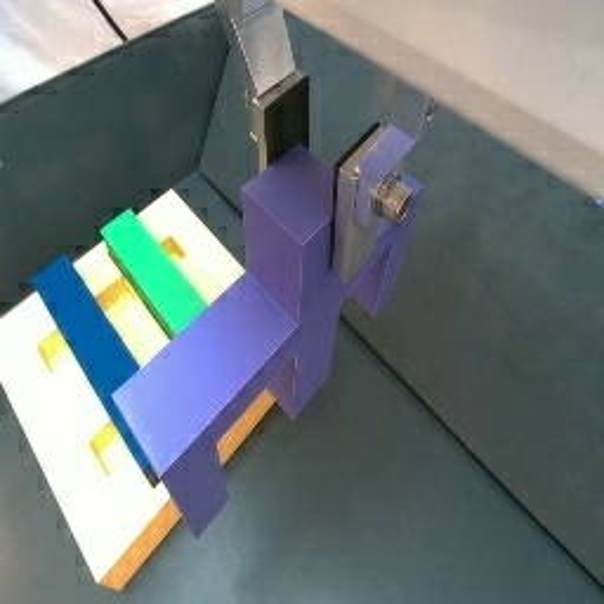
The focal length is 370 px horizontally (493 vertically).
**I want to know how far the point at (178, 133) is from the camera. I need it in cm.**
about 51.0 cm

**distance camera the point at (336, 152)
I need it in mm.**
about 436 mm

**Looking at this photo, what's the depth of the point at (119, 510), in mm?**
about 295 mm

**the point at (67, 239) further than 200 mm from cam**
yep

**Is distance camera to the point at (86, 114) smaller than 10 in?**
nope

